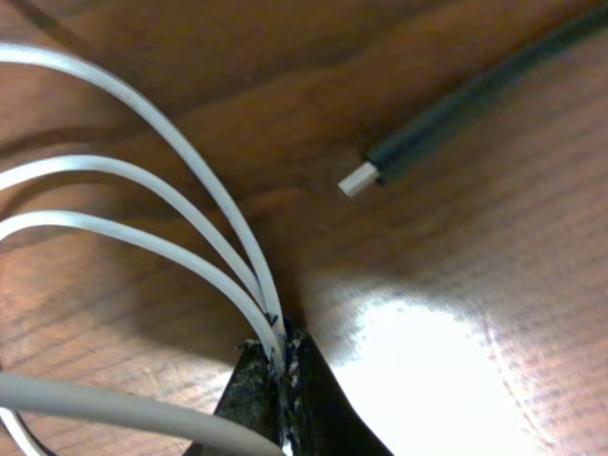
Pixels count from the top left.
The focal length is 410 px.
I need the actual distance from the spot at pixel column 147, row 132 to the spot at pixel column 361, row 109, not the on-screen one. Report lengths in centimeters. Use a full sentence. The spot at pixel column 147, row 132 and the spot at pixel column 361, row 109 are 4.4 cm apart.
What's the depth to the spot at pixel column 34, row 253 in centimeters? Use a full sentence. The spot at pixel column 34, row 253 sits 9.2 cm from the camera.
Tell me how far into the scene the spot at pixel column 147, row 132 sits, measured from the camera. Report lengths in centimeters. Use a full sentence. Along the camera's viewing axis, the spot at pixel column 147, row 132 is 8.4 cm out.
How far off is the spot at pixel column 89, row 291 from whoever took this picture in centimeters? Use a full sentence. The camera's distance to the spot at pixel column 89, row 291 comes out to 9.5 cm.
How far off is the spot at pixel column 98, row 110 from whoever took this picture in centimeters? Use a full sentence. The spot at pixel column 98, row 110 appears at a camera distance of 8.3 cm.
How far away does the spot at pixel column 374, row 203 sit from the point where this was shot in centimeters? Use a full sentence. Judging by eye, the spot at pixel column 374, row 203 is 8.8 cm from the camera.
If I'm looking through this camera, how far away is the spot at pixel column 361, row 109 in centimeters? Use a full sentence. The camera sees the spot at pixel column 361, row 109 at a depth of 8.3 cm.
